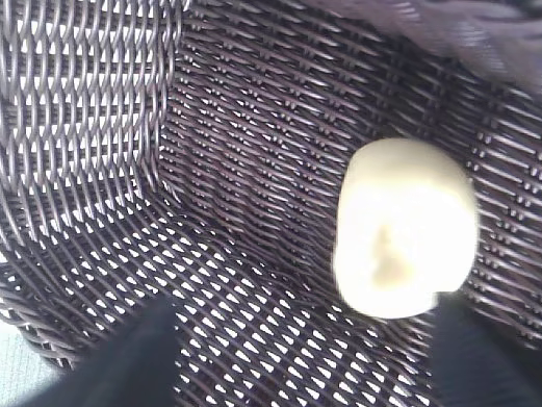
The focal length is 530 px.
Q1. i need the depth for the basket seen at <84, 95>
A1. Around 23.3 centimetres

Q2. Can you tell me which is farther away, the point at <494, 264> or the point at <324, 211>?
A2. The point at <324, 211>

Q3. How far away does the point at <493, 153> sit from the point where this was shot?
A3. Around 19.5 centimetres

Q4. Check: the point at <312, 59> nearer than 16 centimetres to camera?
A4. No

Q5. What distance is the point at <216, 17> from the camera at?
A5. Around 23.9 centimetres

